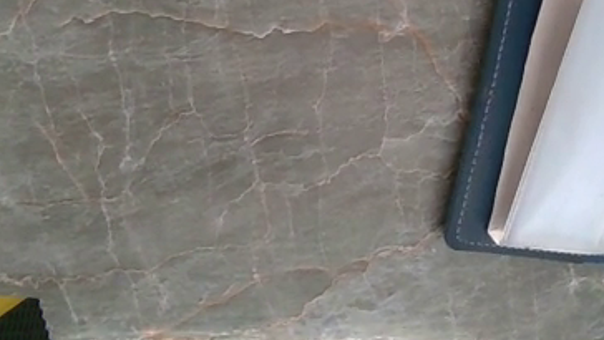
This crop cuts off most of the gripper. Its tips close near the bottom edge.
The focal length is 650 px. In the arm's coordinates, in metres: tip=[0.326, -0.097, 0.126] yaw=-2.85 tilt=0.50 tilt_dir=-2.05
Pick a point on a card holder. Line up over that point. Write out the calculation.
Card holder: at (482, 193)
Going straight down, the gripper lands at: (238, 167)
Gap right in the picture ≈ 0.080 m
Gap up in the picture ≈ -0.015 m
Picture right, in the arm's axes = (cos(yaw), sin(yaw)) = (cos(-2.85), sin(-2.85)) = (-0.958, -0.287)
Picture up, in the arm's axes = (-sin(yaw), cos(yaw)) = (0.287, -0.958)
Move = gap right · picture right + gap up · picture up = 0.080 · (-0.958, -0.287) + (-0.015) · (0.287, -0.958) = (-0.081, -0.009) m
Target = tip + move = (0.326, -0.097) + (-0.081, -0.009) = (0.245, -0.106) m
Distance to move = √((-0.081)² + (-0.009)²) = 0.081 m
Lined up before the move (within 0.02 m)? 0.081 ≥ 0.02, so no
